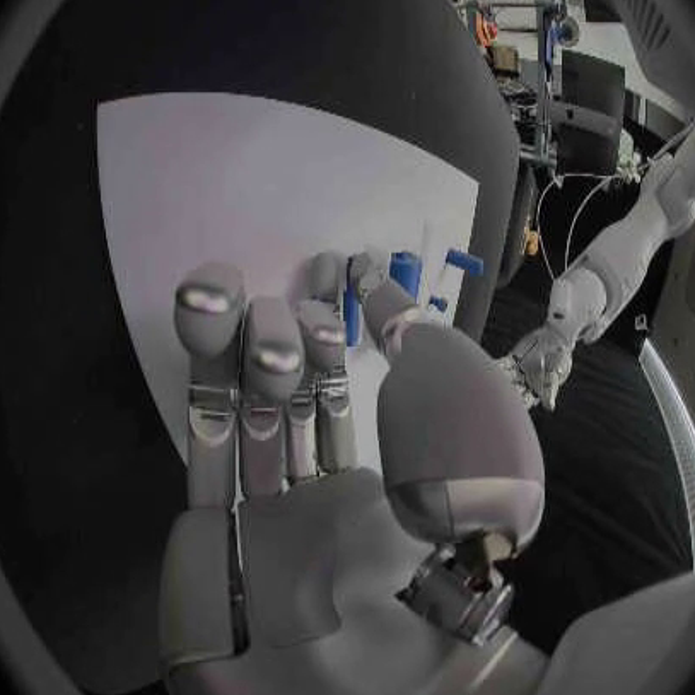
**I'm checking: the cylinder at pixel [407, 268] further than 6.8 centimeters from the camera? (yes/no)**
Yes

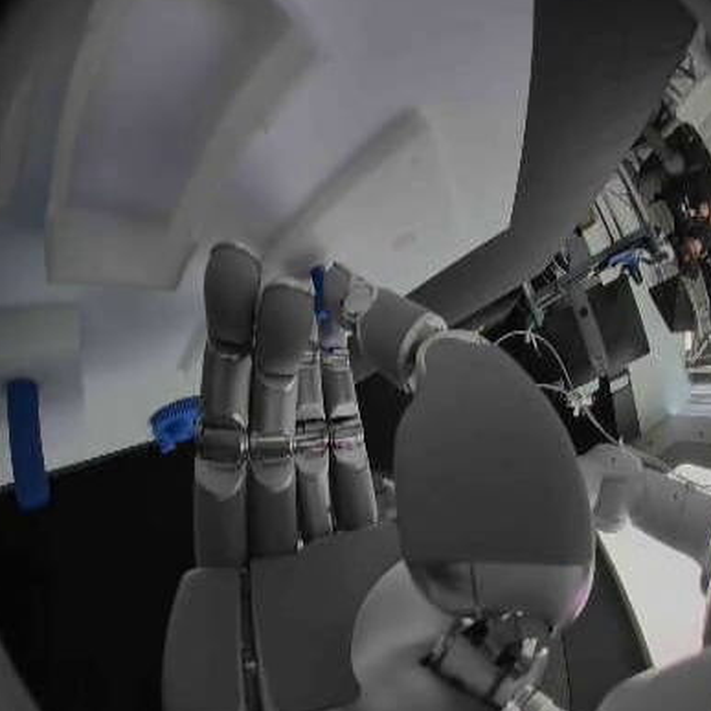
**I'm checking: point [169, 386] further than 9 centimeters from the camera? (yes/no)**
Yes

